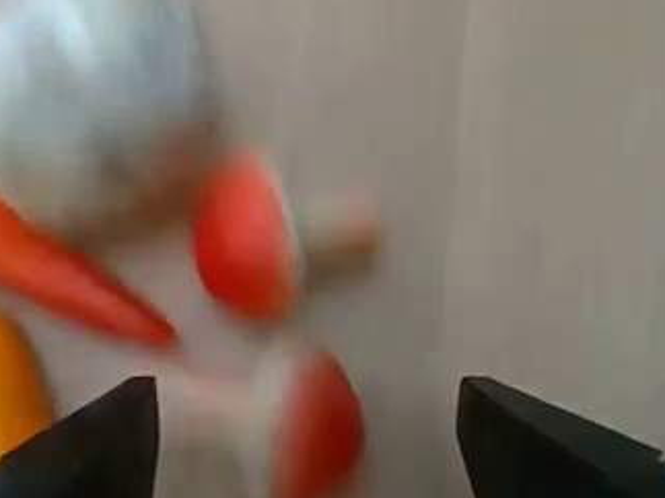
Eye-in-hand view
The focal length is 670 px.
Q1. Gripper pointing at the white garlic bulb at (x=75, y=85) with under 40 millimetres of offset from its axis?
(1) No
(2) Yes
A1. (1)

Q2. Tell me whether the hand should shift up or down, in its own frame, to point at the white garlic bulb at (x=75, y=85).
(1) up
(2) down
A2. (1)

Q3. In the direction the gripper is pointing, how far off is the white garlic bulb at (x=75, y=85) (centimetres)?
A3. 0.8 centimetres.

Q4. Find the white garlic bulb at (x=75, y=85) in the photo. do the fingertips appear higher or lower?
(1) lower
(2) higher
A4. (1)

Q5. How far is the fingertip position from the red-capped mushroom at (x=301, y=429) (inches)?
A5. 0.2 inches.

